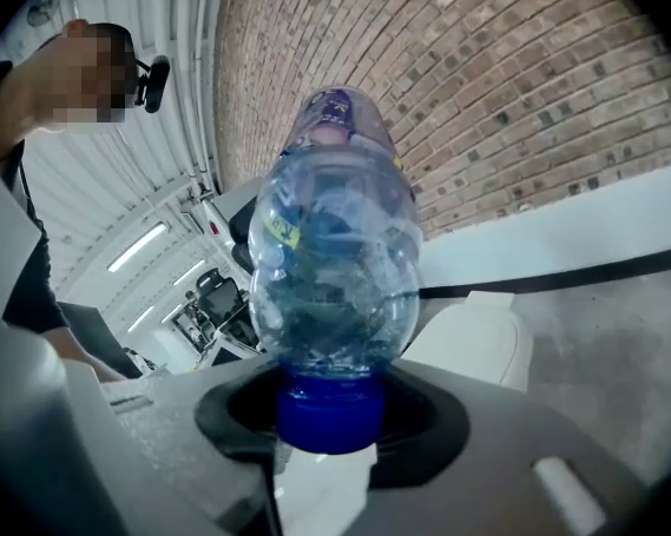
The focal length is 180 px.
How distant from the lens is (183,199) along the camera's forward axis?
241.9cm

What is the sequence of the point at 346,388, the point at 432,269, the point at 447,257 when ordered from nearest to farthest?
the point at 346,388
the point at 447,257
the point at 432,269

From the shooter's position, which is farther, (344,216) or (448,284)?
(448,284)

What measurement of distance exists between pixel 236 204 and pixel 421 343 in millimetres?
1491

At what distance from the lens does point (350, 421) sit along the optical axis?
0.208 ft

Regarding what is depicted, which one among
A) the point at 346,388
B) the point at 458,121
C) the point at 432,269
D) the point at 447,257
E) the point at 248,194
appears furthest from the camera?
the point at 248,194

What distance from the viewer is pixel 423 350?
1.117 ft

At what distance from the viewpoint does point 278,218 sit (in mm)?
77

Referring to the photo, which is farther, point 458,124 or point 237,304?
point 237,304

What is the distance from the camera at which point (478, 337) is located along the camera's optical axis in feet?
0.933

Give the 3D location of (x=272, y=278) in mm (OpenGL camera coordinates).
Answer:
(-28, -5, -78)

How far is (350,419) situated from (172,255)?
4978 mm

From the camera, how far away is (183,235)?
322.0 centimetres

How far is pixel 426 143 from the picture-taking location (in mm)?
554

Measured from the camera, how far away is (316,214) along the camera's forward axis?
0.075 metres

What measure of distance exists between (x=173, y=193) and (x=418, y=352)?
128.74 inches

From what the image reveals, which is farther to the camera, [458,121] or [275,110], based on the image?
[275,110]

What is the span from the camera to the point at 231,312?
159.9 cm

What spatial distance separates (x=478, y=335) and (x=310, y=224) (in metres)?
0.393

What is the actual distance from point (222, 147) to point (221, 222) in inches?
50.27

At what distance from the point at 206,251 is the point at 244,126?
3.943 metres

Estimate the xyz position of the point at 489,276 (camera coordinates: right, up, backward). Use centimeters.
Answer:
(69.5, -3.8, -65.8)

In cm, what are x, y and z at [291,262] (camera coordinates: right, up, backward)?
(-1.9, 0.2, -7.5)
